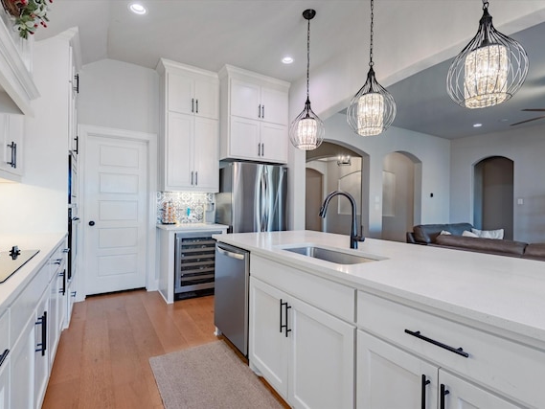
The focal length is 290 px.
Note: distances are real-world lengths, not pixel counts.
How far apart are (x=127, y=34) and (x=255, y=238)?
270 cm

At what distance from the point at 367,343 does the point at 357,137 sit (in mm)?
5058

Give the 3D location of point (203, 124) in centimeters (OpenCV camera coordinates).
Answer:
(-97, -111, 404)

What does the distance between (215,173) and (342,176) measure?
19.2ft

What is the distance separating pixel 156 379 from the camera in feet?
6.56

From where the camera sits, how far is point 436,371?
3.11 feet

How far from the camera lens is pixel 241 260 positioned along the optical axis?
219cm

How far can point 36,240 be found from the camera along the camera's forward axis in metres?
2.07

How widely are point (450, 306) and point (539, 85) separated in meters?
5.20

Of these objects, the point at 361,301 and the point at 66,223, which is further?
the point at 66,223

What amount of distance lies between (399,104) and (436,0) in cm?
272

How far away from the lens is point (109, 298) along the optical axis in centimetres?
364

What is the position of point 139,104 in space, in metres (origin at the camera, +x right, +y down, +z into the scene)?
(-1.84, -1.37, 3.94)

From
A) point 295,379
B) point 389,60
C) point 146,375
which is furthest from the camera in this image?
point 389,60

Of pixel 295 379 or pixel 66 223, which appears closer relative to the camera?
pixel 295 379

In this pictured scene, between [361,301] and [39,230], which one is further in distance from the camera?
[39,230]

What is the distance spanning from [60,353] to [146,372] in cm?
81

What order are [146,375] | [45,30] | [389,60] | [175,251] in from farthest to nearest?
[175,251], [389,60], [45,30], [146,375]

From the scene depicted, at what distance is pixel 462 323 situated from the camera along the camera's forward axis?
34.7 inches

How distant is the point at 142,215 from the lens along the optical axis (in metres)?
4.00

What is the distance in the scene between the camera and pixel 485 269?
133 cm

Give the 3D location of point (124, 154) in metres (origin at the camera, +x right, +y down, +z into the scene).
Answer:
(-2.02, -0.68, 3.88)

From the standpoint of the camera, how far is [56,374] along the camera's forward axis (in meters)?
2.03
